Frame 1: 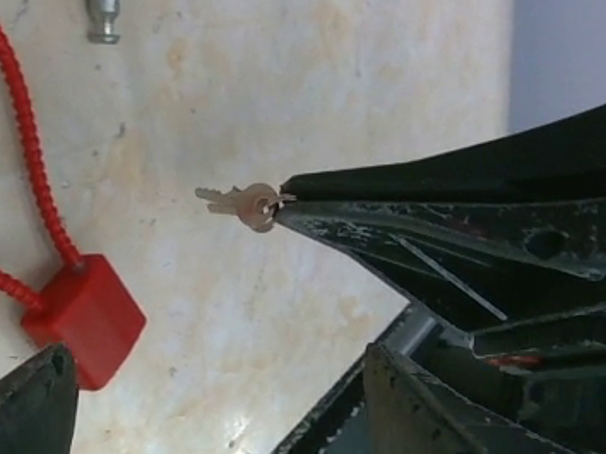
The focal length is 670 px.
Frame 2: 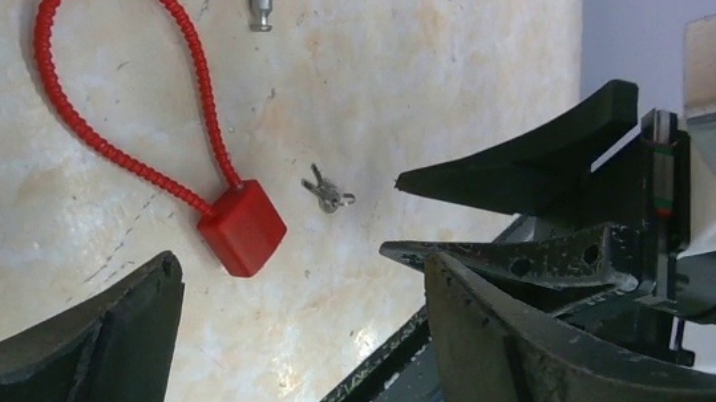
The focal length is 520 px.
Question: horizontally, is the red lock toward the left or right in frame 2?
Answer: Left

